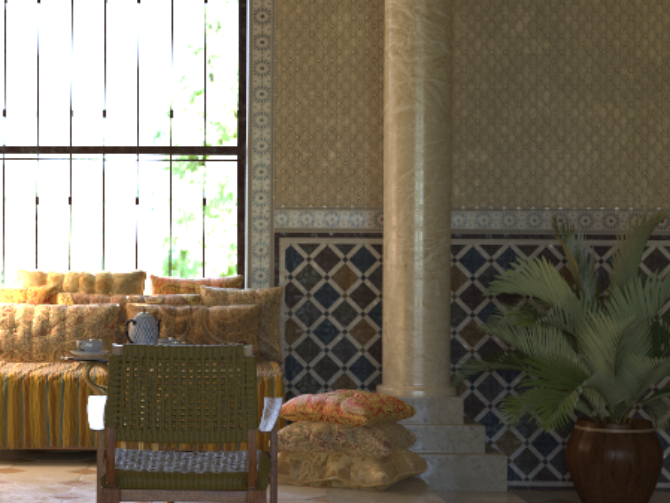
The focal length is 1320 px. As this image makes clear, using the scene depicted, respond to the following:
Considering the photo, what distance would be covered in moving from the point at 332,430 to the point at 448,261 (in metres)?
2.30

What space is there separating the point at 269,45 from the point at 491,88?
2.05m

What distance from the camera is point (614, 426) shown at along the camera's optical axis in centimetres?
1070

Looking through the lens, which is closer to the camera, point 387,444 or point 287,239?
point 387,444

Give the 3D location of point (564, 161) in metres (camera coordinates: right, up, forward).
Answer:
(2.06, 0.81, 12.27)

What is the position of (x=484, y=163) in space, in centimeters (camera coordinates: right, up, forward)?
(134, 80, 1222)

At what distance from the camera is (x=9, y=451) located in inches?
440

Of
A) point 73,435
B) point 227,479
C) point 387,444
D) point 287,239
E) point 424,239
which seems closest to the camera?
point 227,479

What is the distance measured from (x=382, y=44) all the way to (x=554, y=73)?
5.16 ft

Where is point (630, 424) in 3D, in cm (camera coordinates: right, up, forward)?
(231, -136, 1071)

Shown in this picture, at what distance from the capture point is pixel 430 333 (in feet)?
36.8

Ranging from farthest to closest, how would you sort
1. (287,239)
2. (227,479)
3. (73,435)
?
1. (287,239)
2. (73,435)
3. (227,479)

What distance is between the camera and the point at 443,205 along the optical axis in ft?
37.1

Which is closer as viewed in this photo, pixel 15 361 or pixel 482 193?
pixel 15 361

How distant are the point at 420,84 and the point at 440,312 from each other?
6.31 feet

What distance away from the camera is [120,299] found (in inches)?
450

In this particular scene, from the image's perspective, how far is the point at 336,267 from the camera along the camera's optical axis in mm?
12085

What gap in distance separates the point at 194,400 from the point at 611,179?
753 cm

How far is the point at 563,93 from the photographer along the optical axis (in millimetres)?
12296

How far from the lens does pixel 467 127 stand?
1220cm

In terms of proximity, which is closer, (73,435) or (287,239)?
(73,435)

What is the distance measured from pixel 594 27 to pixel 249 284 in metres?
3.89

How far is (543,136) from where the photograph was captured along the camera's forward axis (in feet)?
40.2
